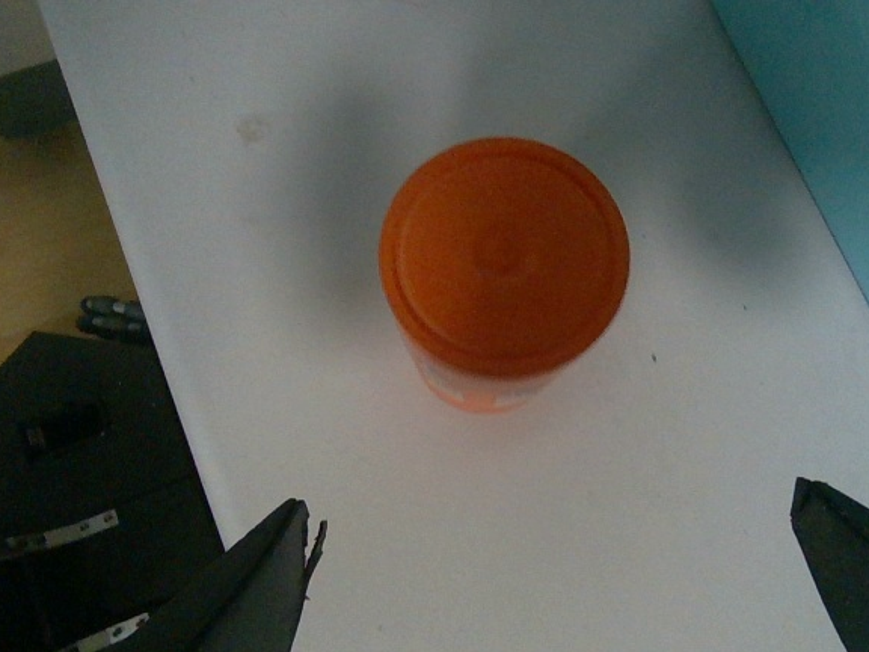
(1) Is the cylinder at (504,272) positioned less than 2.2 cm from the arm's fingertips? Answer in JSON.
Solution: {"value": false}
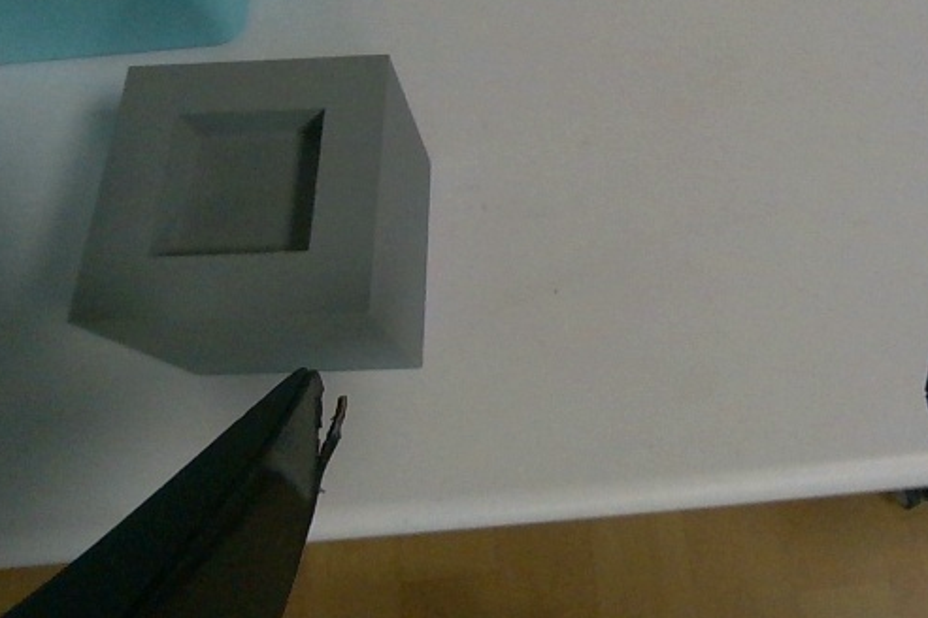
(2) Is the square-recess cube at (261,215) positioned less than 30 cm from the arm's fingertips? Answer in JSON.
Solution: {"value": true}
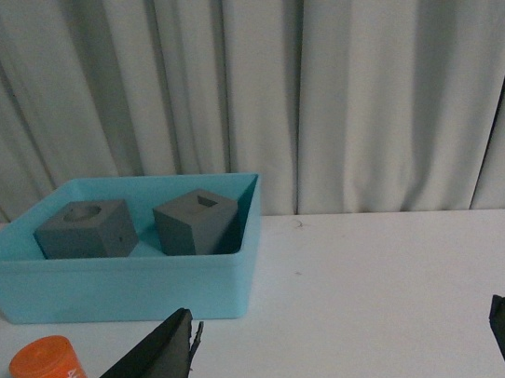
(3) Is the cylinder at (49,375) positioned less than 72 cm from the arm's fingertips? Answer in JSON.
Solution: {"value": true}
